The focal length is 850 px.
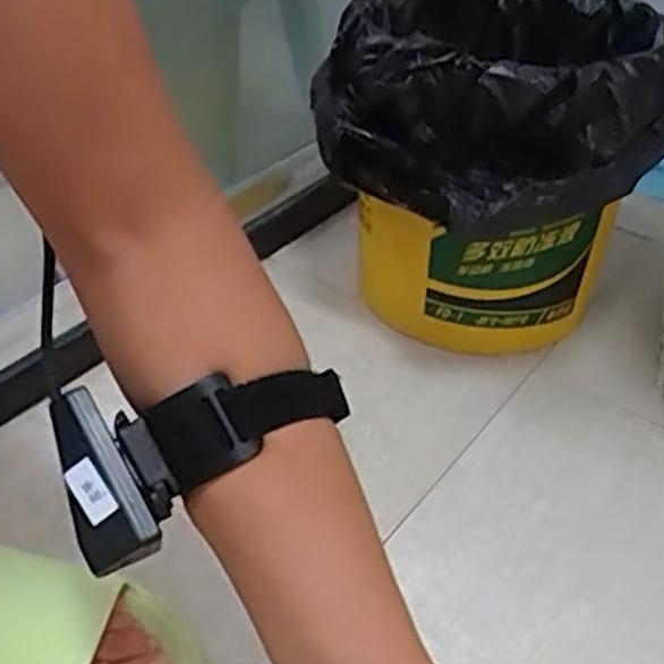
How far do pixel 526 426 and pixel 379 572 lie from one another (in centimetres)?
36.6

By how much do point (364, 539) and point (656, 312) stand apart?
0.578m

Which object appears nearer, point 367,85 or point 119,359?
point 119,359

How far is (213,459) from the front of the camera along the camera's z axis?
0.321 meters

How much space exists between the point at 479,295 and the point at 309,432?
1.330 feet

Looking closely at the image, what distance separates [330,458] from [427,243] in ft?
1.289

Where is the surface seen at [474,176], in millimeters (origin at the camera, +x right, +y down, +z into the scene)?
(100, -109, 592)

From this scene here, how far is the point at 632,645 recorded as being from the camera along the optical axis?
20.48 inches

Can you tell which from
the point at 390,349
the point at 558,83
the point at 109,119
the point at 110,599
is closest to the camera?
the point at 109,119

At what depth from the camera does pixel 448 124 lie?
60.1cm

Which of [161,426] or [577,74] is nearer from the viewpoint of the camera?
[161,426]

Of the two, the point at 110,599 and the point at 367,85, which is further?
the point at 367,85

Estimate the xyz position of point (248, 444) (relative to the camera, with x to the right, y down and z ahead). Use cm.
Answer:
(-3.1, 4.2, 31.8)

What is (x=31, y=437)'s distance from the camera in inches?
25.40

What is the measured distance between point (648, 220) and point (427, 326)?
1.167 ft

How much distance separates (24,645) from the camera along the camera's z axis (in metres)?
0.438

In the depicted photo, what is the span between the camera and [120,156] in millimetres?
301

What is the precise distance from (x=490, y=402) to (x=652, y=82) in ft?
0.880

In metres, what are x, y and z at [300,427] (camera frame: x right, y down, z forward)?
(-0.012, 0.037, 0.327)

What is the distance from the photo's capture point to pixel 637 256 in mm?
883

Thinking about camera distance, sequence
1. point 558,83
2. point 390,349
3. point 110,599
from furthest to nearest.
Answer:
point 390,349 → point 558,83 → point 110,599

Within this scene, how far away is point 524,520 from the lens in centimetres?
59.5

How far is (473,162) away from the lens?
596 mm
